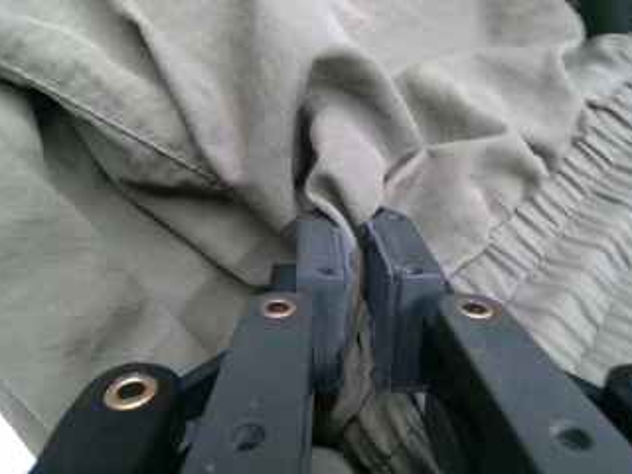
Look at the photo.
Q1. Any olive garment in view?
A1. Yes.

Q2. is the gathered elastic waistband at x=615, y=237 closer than 180 millimeters to the camera
A2. Yes.

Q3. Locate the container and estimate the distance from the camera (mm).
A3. Not in frame.

Q4. I want to know how far the spot at pixel x=368, y=232 is from the camera. [mm]
A4. 93

Q5. Range to the spot at pixel x=245, y=204? [mm]
A5. 98

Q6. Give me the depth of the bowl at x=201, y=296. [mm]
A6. Not in view.

